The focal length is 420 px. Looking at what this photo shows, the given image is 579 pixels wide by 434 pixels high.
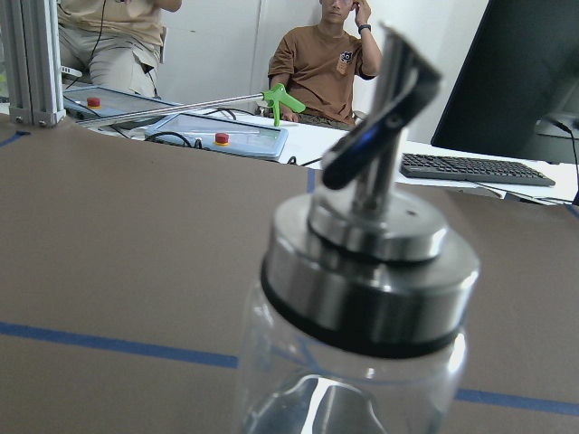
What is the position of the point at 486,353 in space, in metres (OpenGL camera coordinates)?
(0.151, -0.106, -0.323)

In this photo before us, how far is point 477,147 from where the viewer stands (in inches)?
28.98

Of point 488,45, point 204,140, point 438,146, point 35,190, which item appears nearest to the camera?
point 35,190

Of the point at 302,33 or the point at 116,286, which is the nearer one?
the point at 116,286

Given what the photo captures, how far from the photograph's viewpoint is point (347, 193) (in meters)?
0.10

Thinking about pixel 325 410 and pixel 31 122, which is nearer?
pixel 325 410

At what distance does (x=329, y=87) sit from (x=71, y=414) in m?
2.04

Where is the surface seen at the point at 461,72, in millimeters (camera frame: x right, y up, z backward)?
(273, 228, -666)

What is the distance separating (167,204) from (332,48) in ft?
6.15

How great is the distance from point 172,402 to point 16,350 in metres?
0.10

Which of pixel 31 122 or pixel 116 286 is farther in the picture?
pixel 31 122

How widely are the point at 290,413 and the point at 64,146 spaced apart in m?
0.56

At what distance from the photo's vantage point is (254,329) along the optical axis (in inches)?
4.25

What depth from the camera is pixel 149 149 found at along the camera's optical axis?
596 millimetres

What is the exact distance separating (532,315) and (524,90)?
1.513 ft

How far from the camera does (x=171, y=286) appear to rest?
1.097ft

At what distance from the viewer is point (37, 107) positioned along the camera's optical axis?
577 millimetres

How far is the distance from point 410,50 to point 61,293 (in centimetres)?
30.7

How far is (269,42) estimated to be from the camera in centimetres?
231.2

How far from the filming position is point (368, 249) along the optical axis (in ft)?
0.30

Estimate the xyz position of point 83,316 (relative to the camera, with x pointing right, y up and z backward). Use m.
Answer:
(-0.143, -0.070, -0.290)

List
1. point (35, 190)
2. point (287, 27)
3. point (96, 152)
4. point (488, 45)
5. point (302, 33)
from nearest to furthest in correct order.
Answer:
point (35, 190) → point (96, 152) → point (488, 45) → point (302, 33) → point (287, 27)

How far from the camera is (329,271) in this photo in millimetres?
87
